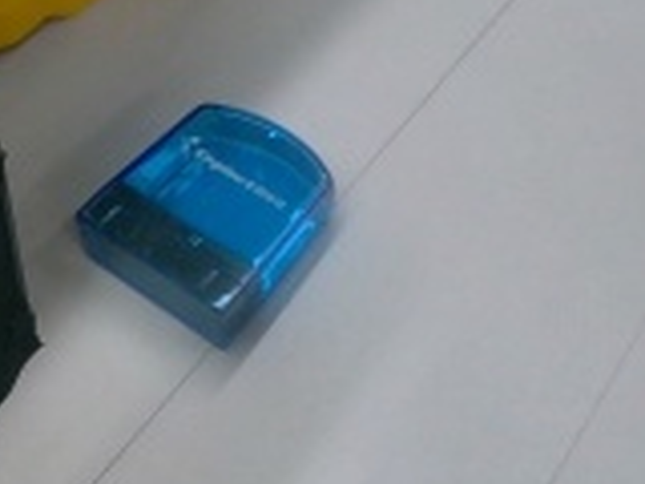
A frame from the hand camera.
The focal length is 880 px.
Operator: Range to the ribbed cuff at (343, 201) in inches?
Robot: I can't answer that: there isn't a ribbed cuff in the photo.
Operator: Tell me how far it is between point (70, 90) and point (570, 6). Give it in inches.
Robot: 6.9 inches
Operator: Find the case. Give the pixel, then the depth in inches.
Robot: (207, 219), 9.1 inches
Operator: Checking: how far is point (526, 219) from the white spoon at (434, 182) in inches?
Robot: This photo doesn't show any white spoon.
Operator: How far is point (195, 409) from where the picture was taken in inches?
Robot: 8.8 inches
